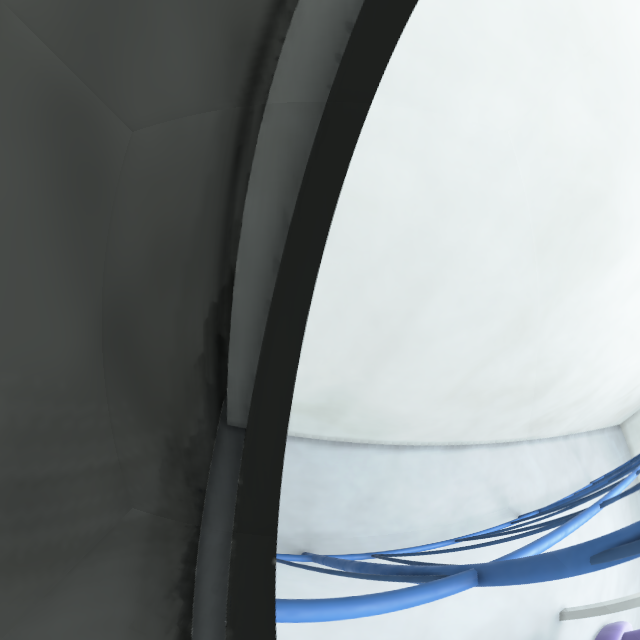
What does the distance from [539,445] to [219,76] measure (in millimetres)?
2004

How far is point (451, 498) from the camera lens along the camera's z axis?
893 millimetres

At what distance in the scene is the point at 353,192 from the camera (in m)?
0.345

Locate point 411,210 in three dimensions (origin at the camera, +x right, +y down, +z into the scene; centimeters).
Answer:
(13.0, -15.5, 35.9)

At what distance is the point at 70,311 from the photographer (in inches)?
3.74

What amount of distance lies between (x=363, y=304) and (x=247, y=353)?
10.96 inches

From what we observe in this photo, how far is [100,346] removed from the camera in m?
0.129

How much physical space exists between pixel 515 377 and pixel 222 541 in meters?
1.012

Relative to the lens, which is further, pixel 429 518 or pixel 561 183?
pixel 429 518

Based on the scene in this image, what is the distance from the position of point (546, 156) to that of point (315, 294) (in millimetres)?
451

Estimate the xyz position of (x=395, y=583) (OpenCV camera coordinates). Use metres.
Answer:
(0.257, 0.895, 0.617)

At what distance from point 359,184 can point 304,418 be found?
69.7cm

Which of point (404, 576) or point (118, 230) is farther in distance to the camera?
point (404, 576)

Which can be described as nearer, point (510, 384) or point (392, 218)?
point (392, 218)

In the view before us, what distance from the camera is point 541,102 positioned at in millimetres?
210

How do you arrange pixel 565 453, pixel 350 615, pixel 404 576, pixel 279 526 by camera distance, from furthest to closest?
pixel 565 453 > pixel 279 526 > pixel 404 576 > pixel 350 615

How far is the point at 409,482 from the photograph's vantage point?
3.003 feet

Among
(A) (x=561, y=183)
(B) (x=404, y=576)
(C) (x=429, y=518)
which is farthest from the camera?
(C) (x=429, y=518)

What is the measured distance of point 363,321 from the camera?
0.519 meters

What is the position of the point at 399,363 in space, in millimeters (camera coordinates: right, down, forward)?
(182, 100, 614)

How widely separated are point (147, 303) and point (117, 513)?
178 mm

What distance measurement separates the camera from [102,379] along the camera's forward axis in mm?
134

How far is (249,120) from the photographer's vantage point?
0.323m
